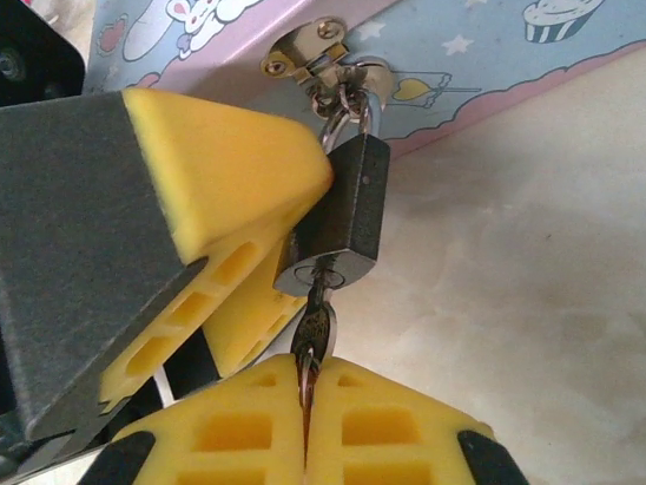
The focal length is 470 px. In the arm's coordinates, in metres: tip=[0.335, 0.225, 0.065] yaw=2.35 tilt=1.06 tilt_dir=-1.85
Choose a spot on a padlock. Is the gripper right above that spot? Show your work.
Padlock: pixel (334, 242)
Going straight down, the gripper lands at: (301, 382)
Error right in the image ≈ 0.015 m
Error up in the image ≈ 0.024 m
Image right, in the arm's axes = (cos(yaw), sin(yaw)) = (cos(2.35), sin(2.35)) = (-0.703, 0.711)
Image up, in the arm's axes = (-sin(yaw), cos(yaw)) = (-0.711, -0.703)
Move = error right * image right + error up * image up = 0.015 * (-0.703, 0.711) + 0.024 * (-0.711, -0.703) = (-0.028, -0.006) m
Goal = tip + move = (0.335, 0.225) + (-0.028, -0.006) = (0.307, 0.219) m
Length of the move = sqrt((-0.028)^2 + (-0.006)^2) = 0.029 m
Lined up (within 0.02 m)? 0.029 >= 0.02, so no
